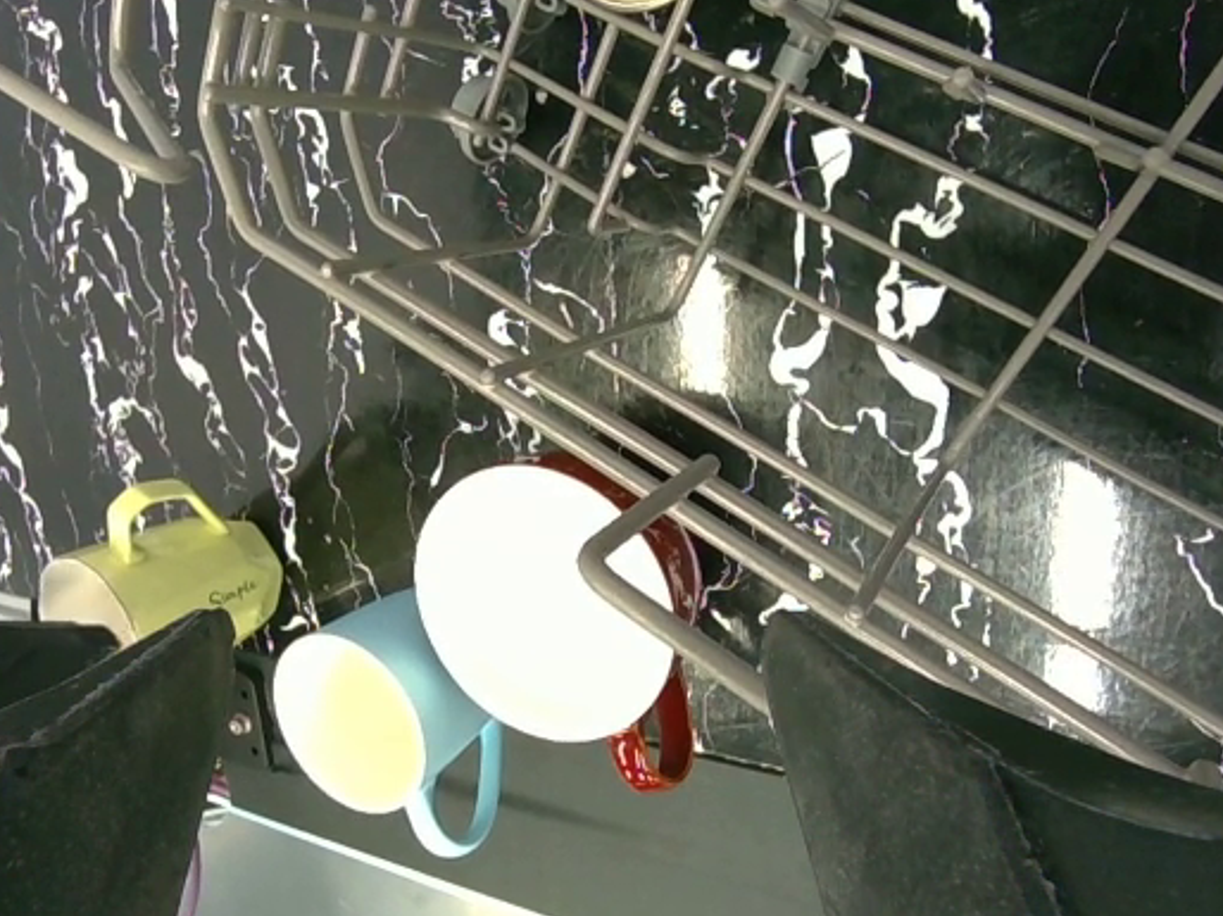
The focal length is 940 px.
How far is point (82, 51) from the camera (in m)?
0.517
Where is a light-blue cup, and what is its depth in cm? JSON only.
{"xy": [372, 717], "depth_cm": 42.7}
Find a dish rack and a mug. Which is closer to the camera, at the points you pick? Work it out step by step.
Dish rack: pixel (241, 98), depth ~ 27.3 cm
Mug: pixel (134, 581), depth ~ 45.5 cm
Depths: 27.3 < 45.5
Closer to the camera: dish rack
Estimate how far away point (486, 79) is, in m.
0.362
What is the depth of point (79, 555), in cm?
45.8
